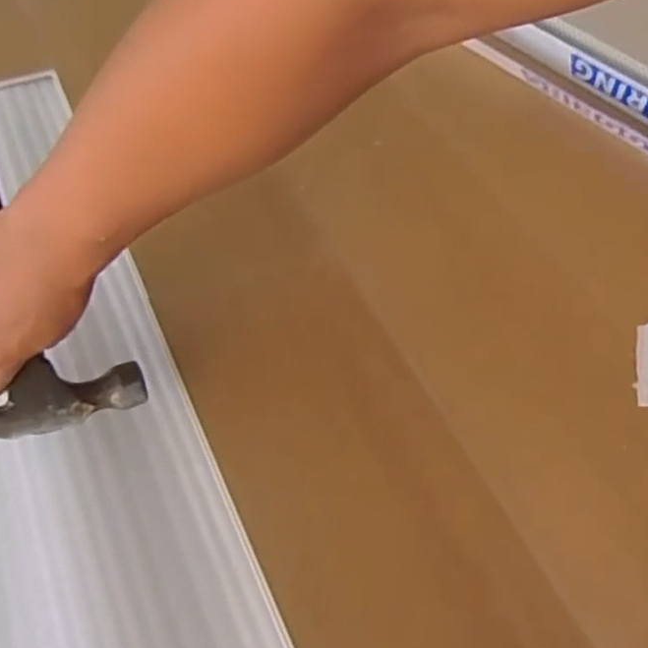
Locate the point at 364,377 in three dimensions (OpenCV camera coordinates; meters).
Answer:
(0.033, 0.044, 0.565)

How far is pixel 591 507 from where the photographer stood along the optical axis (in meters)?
0.607

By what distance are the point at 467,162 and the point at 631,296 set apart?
0.670 ft

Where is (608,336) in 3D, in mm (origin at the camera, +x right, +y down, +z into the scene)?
(273, 13, 672)

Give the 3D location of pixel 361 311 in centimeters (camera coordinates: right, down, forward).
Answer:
(3.2, -1.0, 61.0)

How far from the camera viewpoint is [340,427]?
0.545m

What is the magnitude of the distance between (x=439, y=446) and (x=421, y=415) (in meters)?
0.029

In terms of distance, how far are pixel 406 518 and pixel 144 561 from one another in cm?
19.1

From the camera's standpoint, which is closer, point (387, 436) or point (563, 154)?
point (387, 436)

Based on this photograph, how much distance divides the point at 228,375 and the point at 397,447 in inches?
5.70

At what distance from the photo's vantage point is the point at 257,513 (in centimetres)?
50.9

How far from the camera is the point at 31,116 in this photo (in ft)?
2.695

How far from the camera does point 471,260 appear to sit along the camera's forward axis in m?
0.701

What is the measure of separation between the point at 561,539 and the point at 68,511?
40.4cm

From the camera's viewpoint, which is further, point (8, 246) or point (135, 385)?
point (135, 385)

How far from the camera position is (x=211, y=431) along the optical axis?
1.747 feet

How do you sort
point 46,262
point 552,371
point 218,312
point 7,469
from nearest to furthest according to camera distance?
point 46,262
point 7,469
point 218,312
point 552,371

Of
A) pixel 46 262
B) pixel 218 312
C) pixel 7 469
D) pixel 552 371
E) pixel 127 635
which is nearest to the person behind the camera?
pixel 46 262

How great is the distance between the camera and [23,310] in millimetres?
419

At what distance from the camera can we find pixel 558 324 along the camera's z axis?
2.250 feet

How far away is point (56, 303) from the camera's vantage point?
1.367 feet

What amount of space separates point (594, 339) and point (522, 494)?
170 mm

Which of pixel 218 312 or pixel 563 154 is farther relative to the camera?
pixel 563 154
